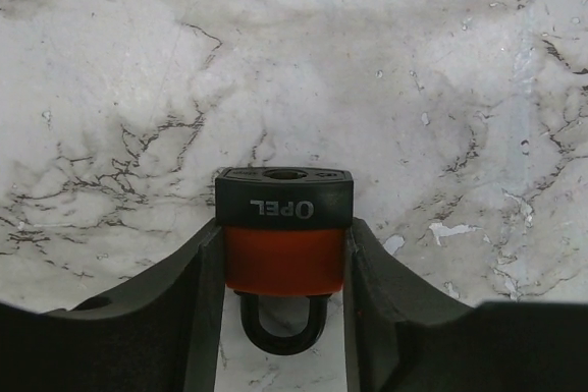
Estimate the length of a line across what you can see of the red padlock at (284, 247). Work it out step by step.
True size ≈ 7.0 cm
Edge pixels: (284, 168), (284, 353)
Size in pixels = 353 − 168 = 185 px
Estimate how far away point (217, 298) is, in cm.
12.3
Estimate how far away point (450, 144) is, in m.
0.150
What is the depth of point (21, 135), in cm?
14.5
